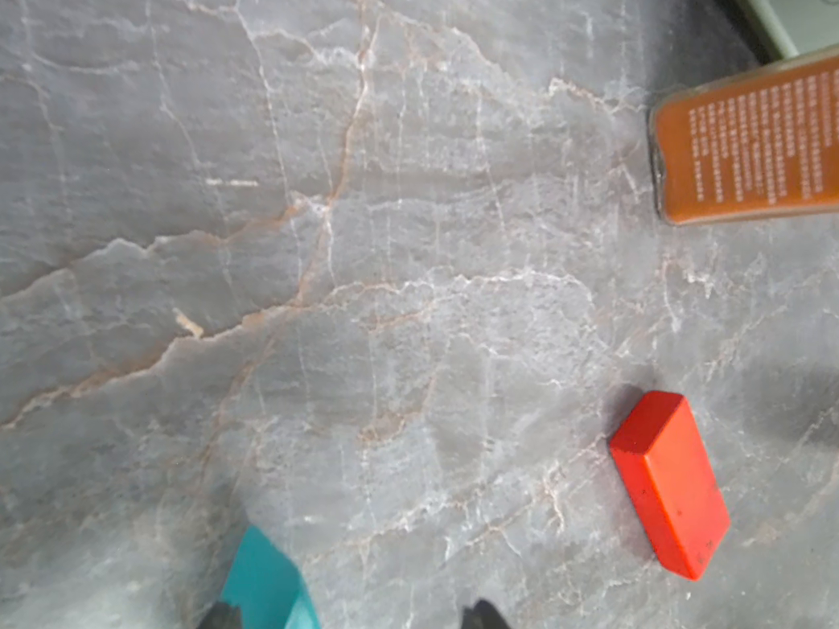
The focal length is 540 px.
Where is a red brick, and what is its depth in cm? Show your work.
Location: (656, 442)
Edges: (639, 400), (703, 571)
Apparent size = sqrt((703 - 639)^2 + (571 - 400)^2) = 183 px
Physical size: about 6.5 cm
Depth = focal length * physical size / apparent size = 540 * 6.5 / 183 = 19.2 cm
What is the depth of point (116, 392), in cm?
10.9
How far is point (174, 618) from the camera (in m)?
0.117
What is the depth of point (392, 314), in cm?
14.2
